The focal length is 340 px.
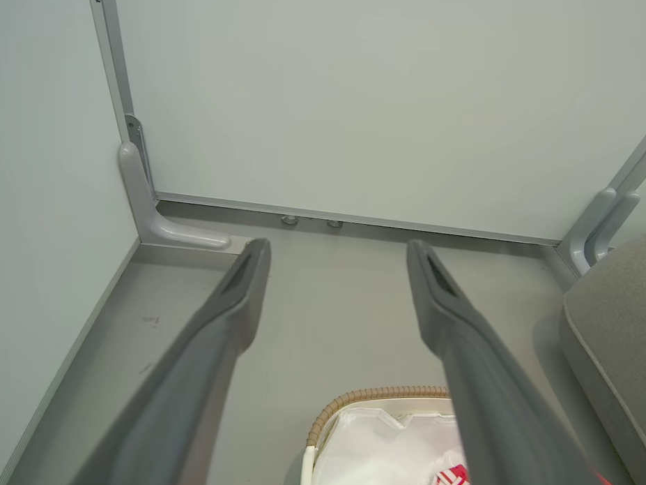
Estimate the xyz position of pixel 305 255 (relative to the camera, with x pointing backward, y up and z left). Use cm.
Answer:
(-73.3, -2.6, 3.6)

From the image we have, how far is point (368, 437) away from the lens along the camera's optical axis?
39.6 cm

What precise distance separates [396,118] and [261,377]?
48.3 centimetres

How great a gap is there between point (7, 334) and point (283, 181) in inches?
18.37

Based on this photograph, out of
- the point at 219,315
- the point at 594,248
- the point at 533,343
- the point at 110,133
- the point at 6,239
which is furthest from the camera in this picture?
the point at 594,248

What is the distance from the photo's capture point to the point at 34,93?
0.304 meters

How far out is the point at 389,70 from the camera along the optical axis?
0.527 metres

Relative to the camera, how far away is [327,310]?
25.00 inches

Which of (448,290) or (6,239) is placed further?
(6,239)

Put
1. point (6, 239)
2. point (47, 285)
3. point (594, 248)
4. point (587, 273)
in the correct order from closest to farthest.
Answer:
1. point (6, 239)
2. point (47, 285)
3. point (587, 273)
4. point (594, 248)

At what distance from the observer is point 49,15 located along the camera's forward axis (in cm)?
30.3

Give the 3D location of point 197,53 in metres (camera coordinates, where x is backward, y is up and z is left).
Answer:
(-0.504, 0.290, 0.192)

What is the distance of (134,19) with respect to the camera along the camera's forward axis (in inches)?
18.50

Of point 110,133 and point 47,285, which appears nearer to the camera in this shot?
point 47,285

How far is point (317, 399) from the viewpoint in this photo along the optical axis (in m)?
0.514

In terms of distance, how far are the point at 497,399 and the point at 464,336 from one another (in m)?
0.015

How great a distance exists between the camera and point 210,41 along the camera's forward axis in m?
0.494

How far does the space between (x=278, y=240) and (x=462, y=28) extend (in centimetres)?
51.6

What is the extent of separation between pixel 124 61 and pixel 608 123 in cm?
84.7

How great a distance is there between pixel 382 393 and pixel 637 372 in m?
0.361

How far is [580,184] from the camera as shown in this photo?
0.682 meters

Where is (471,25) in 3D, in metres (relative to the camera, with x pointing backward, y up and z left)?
(-0.484, 0.327, -0.224)

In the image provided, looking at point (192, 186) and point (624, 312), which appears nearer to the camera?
point (624, 312)
